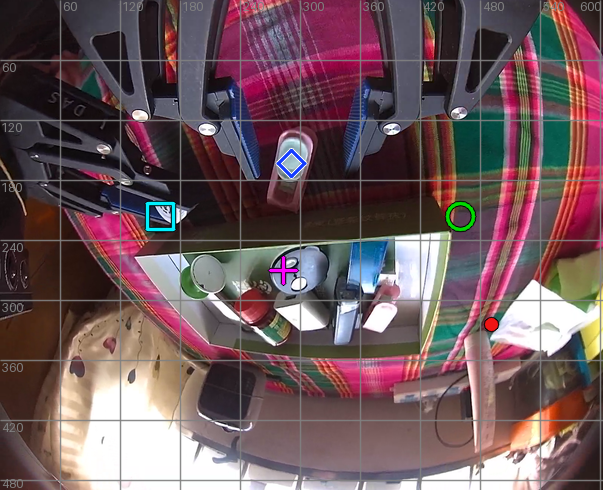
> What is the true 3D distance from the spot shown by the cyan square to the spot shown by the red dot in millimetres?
342 mm
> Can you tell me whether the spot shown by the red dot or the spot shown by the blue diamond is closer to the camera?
The spot shown by the blue diamond
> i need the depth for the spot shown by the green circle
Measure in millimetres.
128 mm
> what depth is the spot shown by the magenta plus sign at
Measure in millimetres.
153 mm
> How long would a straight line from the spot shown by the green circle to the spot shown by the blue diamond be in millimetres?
114 mm
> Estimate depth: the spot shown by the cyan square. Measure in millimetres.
139 mm
